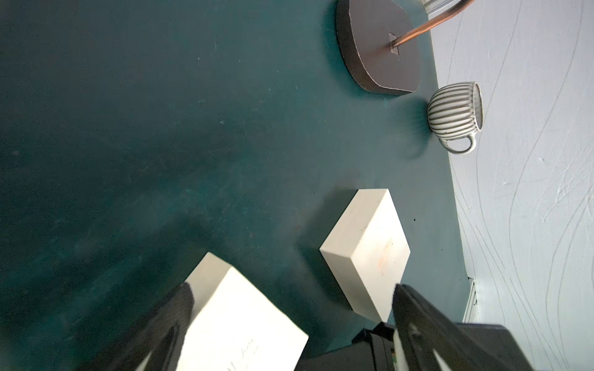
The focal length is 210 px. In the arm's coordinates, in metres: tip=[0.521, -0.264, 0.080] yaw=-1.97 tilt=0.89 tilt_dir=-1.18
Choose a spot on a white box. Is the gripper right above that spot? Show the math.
White box: pixel (237, 321)
Where the gripper would land: (234, 268)
Error right in the image ≈ -0.014 m
Error up in the image ≈ -0.015 m
Image right, in the arm's axes = (cos(yaw), sin(yaw)) = (cos(-1.97), sin(-1.97)) = (-0.389, -0.921)
Image up, in the arm's axes = (-sin(yaw), cos(yaw)) = (0.921, -0.389)
Move = error right × image right + error up × image up = -0.014 × (-0.389, -0.921) + (-0.015) × (0.921, -0.389) = (-0.008, 0.019) m
Target = tip + move = (0.521, -0.264) + (-0.008, 0.019) = (0.513, -0.245) m
Distance to move = √((-0.008)² + 0.019²) = 0.021 m
Lined up (within 0.02 m)? 0.021 ≥ 0.02, so no
